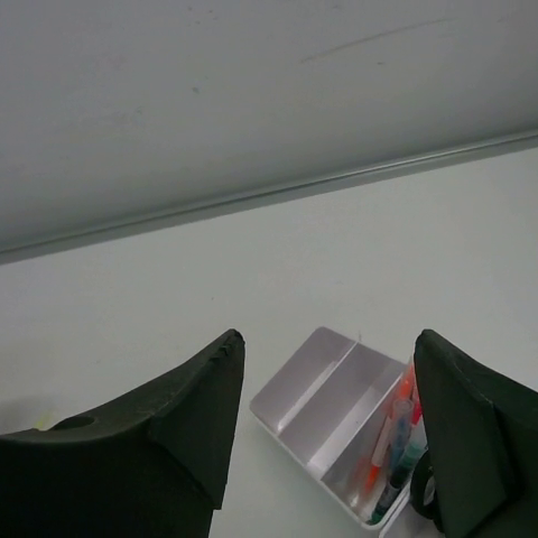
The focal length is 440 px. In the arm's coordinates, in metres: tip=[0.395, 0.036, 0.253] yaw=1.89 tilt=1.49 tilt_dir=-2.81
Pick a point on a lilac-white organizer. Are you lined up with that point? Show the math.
Lilac-white organizer: pixel (321, 387)
Going straight down, the gripper lands at: (391, 474)
Offset right in the picture ≈ -0.045 m
Offset up in the picture ≈ 0.058 m
Picture right, in the arm's axes = (cos(yaw), sin(yaw)) = (cos(1.89), sin(1.89)) = (-0.314, 0.949)
Picture up, in the arm's axes = (-sin(yaw), cos(yaw)) = (-0.949, -0.314)
Move = offset right × picture right + offset up × picture up = -0.045 × (-0.314, 0.949) + 0.058 × (-0.949, -0.314) = (-0.041, -0.061) m
Goal = tip + move = (0.395, 0.036) + (-0.041, -0.061) = (0.354, -0.025) m
Distance to move = √((-0.041)² + (-0.061)²) = 0.073 m
Lined up (within 0.02 m)? 0.073 ≥ 0.02, so no
